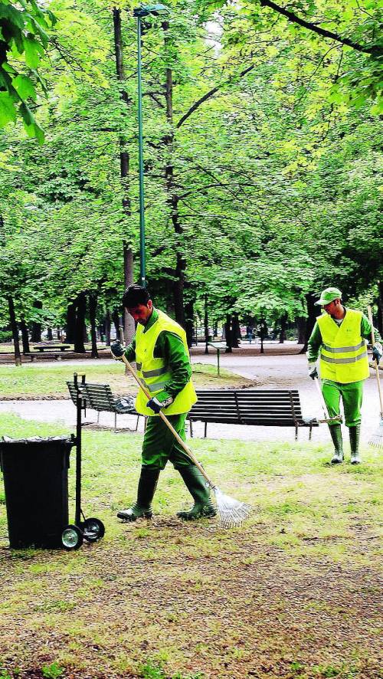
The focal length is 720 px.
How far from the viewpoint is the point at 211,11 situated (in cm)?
759

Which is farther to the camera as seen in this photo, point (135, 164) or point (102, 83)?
point (135, 164)

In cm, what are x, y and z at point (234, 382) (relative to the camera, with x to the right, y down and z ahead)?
(127, 127, 2105)

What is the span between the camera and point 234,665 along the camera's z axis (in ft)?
11.3

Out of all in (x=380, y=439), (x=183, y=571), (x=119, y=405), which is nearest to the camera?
(x=183, y=571)

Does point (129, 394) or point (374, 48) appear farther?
point (129, 394)

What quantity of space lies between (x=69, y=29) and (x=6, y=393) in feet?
30.5

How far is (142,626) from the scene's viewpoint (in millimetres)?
3920

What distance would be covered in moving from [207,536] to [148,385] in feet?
4.32

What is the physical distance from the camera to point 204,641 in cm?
371

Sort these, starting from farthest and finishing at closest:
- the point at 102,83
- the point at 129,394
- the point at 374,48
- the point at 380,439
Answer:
the point at 129,394 > the point at 102,83 > the point at 380,439 > the point at 374,48

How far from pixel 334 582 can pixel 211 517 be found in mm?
1754

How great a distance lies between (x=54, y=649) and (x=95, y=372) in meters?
20.4

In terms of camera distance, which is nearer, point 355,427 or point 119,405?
point 355,427

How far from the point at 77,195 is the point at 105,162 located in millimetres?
3399

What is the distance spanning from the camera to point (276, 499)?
265 inches

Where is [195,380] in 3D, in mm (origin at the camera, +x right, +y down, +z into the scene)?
(124, 1208, 21219)

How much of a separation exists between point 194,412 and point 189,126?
44.1 ft

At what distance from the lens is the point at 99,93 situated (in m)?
20.1

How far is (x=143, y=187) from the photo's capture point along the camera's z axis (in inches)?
792

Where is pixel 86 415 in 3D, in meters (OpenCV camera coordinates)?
(-2.13, 1.54, 14.58)

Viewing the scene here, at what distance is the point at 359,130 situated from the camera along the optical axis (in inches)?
803

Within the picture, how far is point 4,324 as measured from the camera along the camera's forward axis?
114ft
